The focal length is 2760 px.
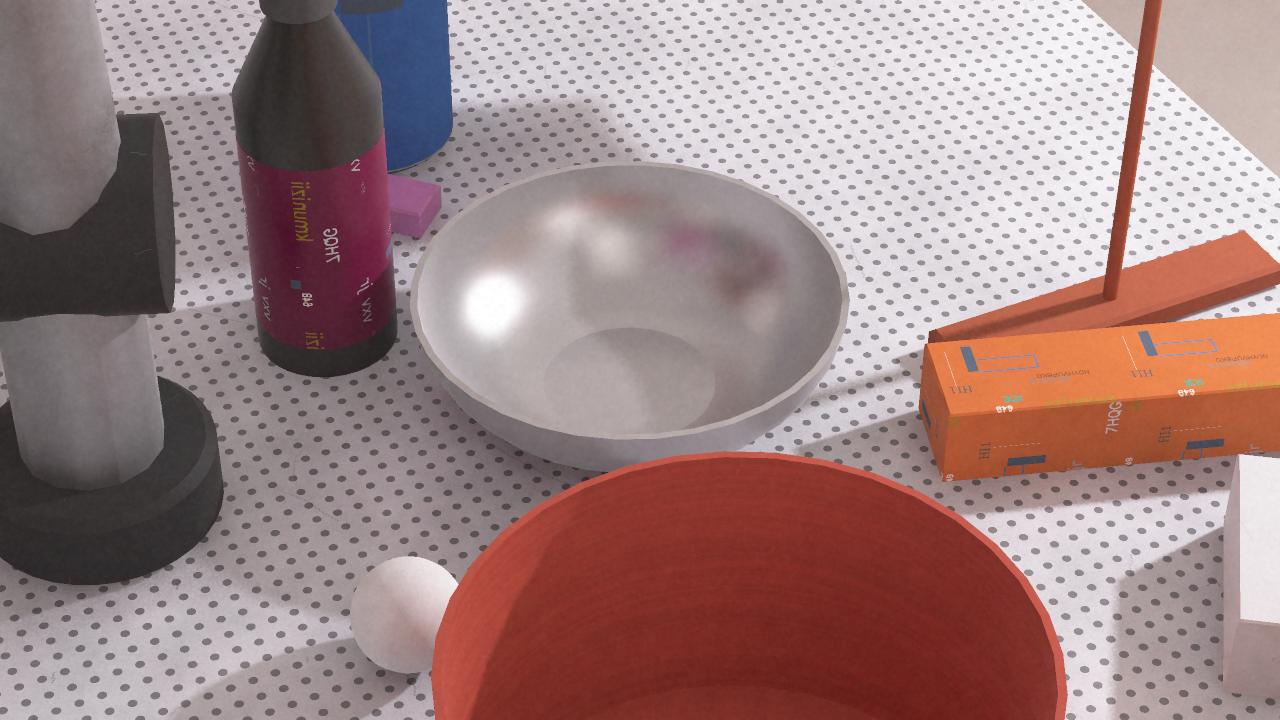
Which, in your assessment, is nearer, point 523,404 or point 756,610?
point 756,610

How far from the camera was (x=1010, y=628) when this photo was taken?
0.915 metres

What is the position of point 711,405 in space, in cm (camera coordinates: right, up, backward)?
(2.9, -1.9, -113.2)

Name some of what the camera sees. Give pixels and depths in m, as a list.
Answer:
- bowl (629, 312): 1.176 m

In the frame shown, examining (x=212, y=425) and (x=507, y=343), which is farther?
(x=507, y=343)

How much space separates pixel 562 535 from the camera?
3.078 feet

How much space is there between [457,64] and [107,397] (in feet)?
1.174

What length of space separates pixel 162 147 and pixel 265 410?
164 mm

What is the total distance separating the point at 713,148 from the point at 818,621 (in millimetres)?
346

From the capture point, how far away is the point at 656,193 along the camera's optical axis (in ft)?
3.875

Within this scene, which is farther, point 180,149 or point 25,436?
point 180,149

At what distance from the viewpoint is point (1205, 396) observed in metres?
1.092

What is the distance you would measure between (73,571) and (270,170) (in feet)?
0.570

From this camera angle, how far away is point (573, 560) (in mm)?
949

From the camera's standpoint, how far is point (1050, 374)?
1098 mm

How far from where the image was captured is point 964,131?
1285 millimetres

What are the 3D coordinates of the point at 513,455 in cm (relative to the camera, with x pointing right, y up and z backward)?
(-5.1, -3.9, -111.5)

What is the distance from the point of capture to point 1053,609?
105.0 cm
